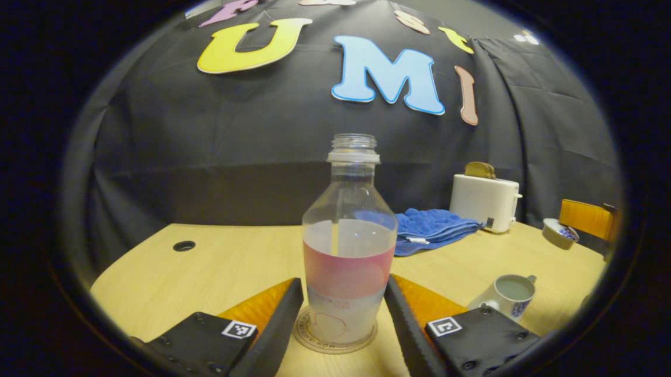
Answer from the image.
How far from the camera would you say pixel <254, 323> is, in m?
0.066 m
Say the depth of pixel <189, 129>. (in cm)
35.6 cm
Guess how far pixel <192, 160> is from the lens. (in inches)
14.7 in
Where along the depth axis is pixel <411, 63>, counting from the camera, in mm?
444 mm
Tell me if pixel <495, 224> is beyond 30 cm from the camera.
Yes
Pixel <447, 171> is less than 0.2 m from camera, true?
No
